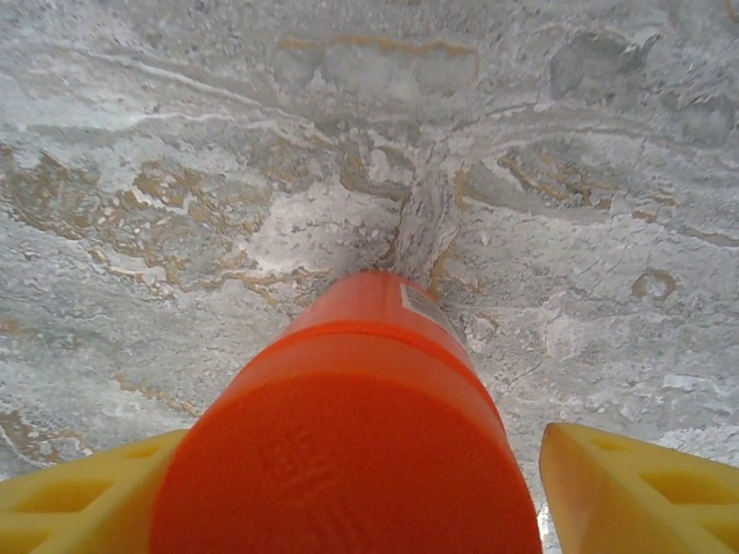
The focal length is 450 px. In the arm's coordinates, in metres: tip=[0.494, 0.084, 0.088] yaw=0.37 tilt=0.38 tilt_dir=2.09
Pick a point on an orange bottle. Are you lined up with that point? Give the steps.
Orange bottle: pixel (355, 439)
Going straight down, the gripper lands at: (376, 448)
Error right in the image ≈ -0.001 m
Error up in the image ≈ 0.017 m
Image right, in the arm's axes = (cos(yaw), sin(yaw)) = (cos(0.37), sin(0.37)) = (0.932, 0.362)
Image up, in the arm's axes = (-sin(yaw), cos(yaw)) = (-0.362, 0.932)
Move = error right · image right + error up · image up = -0.001 · (0.932, 0.362) + 0.017 · (-0.362, 0.932) = (-0.007, 0.015) m
Target = tip + move = (0.494, 0.084) + (-0.007, 0.015) = (0.487, 0.099) m
Length of the move = √((-0.007)² + 0.015²) = 0.017 m
Lined up (within 0.02 m)? 0.017 < 0.02, so yes
